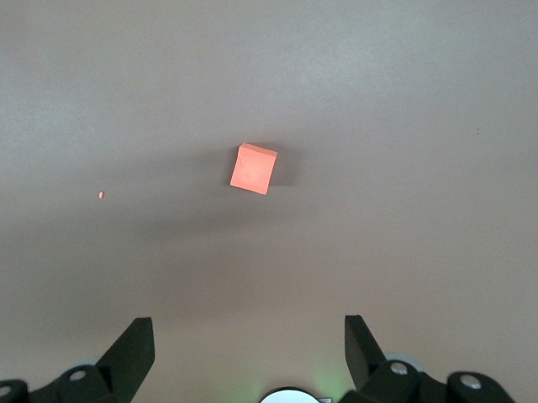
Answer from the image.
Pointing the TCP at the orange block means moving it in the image up.
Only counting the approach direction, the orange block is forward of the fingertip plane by 348 millimeters.
